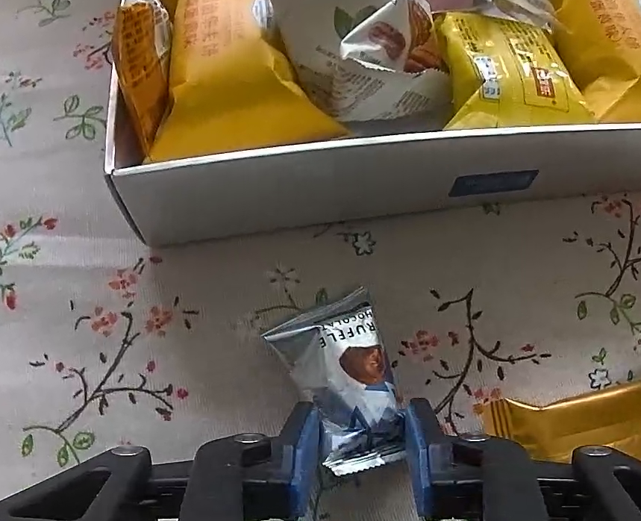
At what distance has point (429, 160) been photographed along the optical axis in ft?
0.562

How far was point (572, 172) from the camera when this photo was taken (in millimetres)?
190

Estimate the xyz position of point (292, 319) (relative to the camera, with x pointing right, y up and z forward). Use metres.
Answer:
(-0.009, -0.019, 0.179)

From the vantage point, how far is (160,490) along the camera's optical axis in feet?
0.287

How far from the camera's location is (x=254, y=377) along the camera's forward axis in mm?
180

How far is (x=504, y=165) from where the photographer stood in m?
0.178

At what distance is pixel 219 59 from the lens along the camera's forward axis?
6.91 inches

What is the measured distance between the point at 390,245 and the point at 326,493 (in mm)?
89

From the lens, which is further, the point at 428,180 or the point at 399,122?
the point at 399,122

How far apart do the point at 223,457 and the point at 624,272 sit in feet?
0.570

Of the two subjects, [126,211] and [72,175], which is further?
[72,175]

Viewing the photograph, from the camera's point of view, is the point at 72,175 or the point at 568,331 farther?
the point at 72,175

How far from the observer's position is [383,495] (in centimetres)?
16.4

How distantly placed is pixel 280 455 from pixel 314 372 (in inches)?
2.19

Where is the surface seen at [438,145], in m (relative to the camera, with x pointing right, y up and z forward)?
(0.035, 0.035, 0.165)

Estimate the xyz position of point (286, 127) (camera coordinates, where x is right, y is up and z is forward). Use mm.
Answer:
(-11, 43, 177)

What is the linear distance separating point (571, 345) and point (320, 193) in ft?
0.336

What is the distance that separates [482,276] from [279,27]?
11.5cm

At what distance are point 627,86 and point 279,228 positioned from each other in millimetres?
148

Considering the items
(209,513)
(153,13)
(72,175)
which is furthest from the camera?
(72,175)

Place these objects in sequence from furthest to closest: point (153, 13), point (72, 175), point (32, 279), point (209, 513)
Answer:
point (72, 175)
point (32, 279)
point (153, 13)
point (209, 513)

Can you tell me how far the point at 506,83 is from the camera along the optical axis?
0.186 meters

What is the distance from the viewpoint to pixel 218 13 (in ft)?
0.606
